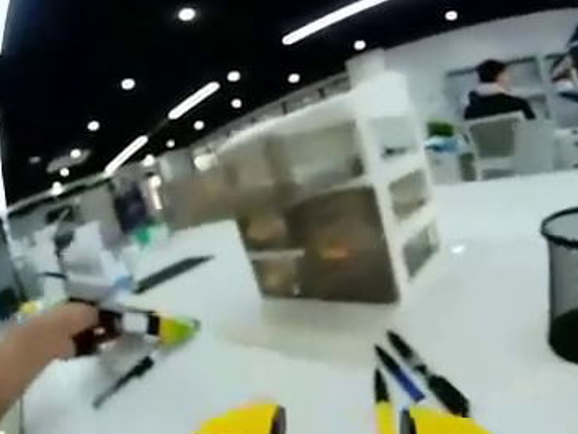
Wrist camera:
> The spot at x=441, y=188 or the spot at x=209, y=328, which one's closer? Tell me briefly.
The spot at x=209, y=328 is the nearer one.
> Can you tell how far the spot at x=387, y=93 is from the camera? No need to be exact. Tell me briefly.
Maybe 38 centimetres.
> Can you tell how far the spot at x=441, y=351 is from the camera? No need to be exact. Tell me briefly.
Roughly 25 centimetres.
